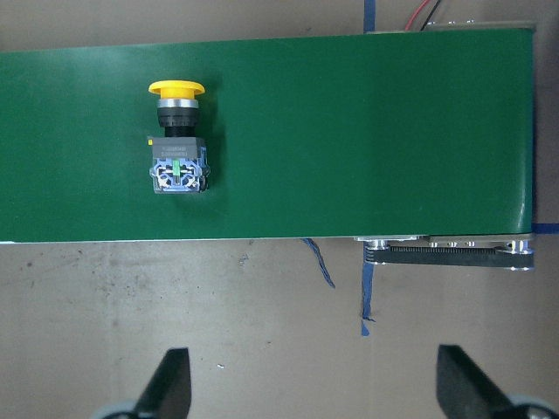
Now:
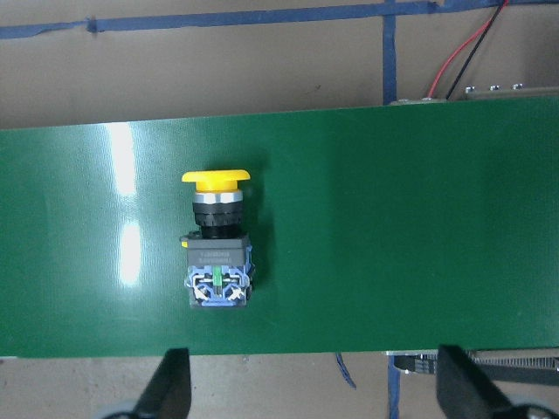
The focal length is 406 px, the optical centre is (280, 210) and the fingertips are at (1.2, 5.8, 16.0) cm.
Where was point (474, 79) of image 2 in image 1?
[444, 18]
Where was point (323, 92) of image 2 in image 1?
[313, 33]
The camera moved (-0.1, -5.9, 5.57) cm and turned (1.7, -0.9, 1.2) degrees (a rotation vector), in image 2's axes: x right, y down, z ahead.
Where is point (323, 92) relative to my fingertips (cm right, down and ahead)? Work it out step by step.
Same point in image 1: (313, 33)
Lens distortion: small
Without the rotation = (313, 33) rotated by (-1.7, 0.9, -1.2) degrees = (315, 46)
Parallax in y = 46 - 92 = -46 px
Pixels from centre = 46 - 210 = -164 px
Depth = (focal length * move down - pixels from centre * move ahead) / parallax = (406 * (-5.9) - (-164) * 5.57) / (-46) = (-2395.4 - (-913.48)) / (-46) = -1481.92 / (-46) = 32.2 cm
Right of the camera = (x - centre x) * depth / focal length = (323 - 280) * 32.2 / 406 = 3.4 cm
Down from the camera = (y - centre y) * depth / focal length = (92 - 210) * 32.2 / 406 = -9.4 cm
From the fingertips = (right, down, depth) - fingertips = (3.4, -9.4, 32.2) - (1.2, 5.8, 16.0) = (2.2, -15.2, 16.2) cm
Between the fingers? no
